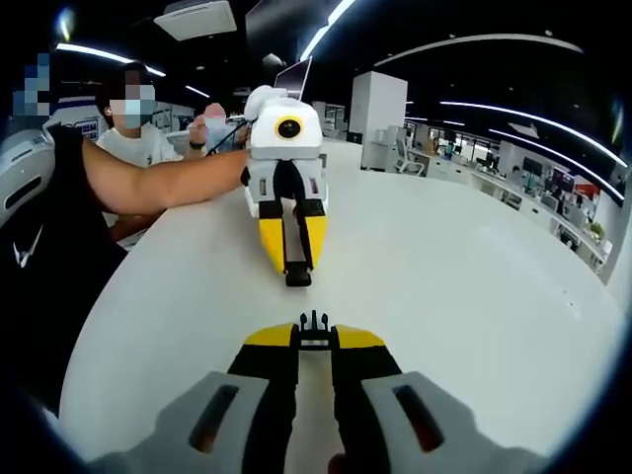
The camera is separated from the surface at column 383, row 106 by 396.5 cm.
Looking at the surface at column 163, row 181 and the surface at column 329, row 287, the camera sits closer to the surface at column 329, row 287.
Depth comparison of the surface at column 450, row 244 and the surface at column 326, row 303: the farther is the surface at column 450, row 244.
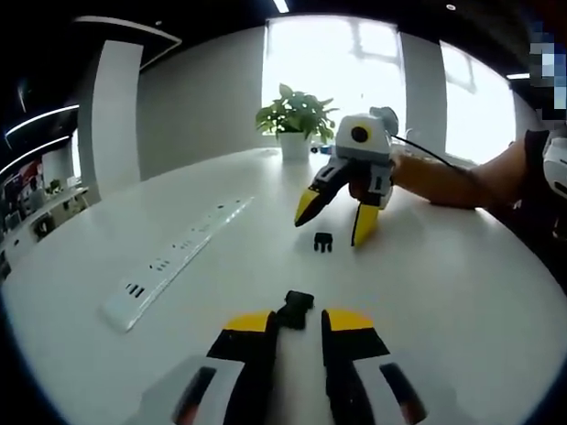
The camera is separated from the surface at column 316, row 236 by 22.0 cm.
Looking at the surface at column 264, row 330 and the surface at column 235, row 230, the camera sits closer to the surface at column 264, row 330.
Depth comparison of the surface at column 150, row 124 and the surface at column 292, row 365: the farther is the surface at column 150, row 124.
